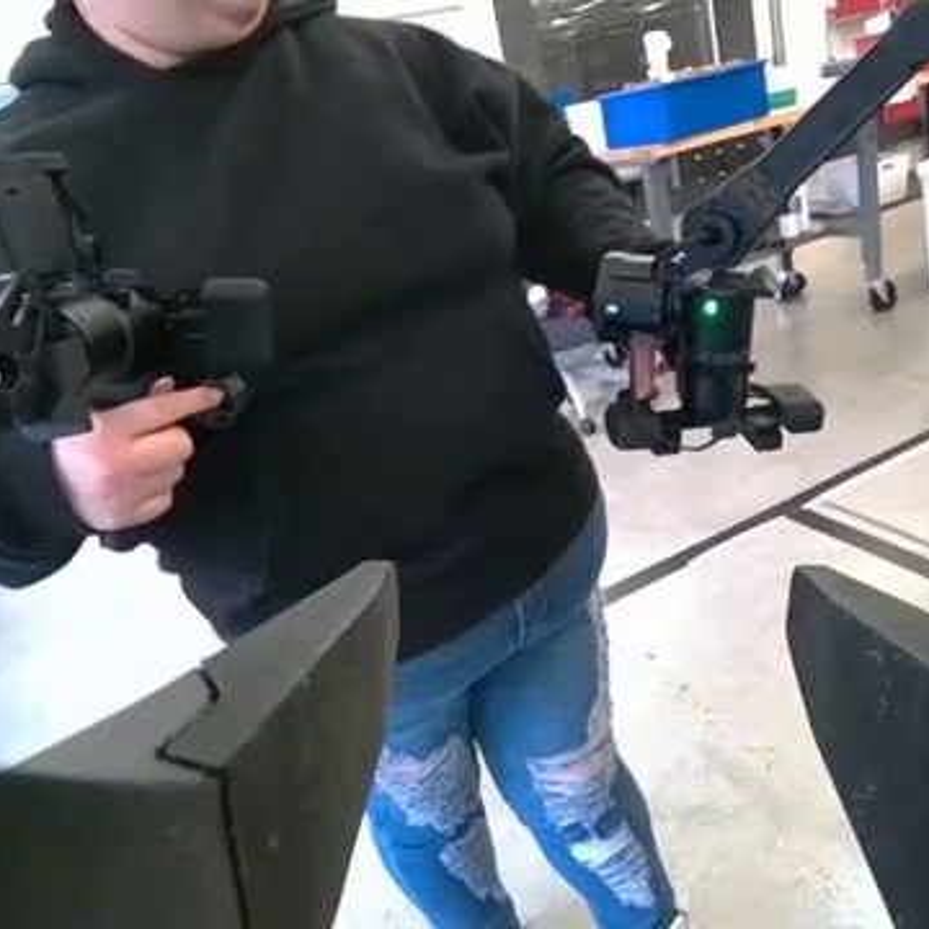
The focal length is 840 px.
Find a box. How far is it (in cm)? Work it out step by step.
Pixel: (656, 114)
Edge pixels: (605, 126), (765, 86)
Size in the image = √((765 - 605)² + (126 - 86)²) = 165 px
Physical size ≈ 63.8 cm
Distance from the camera = focal length · physical size / size in the image = 840 · 63.8 / 165 = 324.8 cm
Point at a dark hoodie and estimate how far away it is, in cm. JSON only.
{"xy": [339, 163], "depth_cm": 54.4}
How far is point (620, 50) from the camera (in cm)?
454.2
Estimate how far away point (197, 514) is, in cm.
56.3
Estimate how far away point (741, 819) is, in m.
1.512
